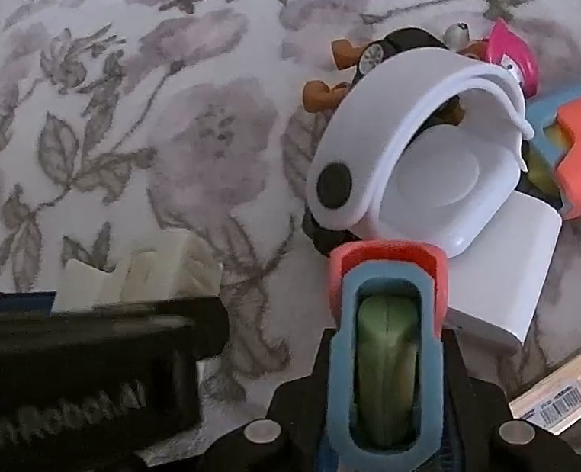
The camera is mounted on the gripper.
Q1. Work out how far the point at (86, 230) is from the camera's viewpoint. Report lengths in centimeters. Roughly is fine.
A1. 19 cm

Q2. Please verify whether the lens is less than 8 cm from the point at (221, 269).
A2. Nope

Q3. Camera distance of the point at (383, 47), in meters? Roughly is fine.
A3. 0.13 m

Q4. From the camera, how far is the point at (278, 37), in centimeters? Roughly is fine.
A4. 21 cm

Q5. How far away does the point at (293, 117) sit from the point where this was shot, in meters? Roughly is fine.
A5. 0.19 m

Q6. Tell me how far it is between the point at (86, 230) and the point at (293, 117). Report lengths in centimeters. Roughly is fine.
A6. 10 cm

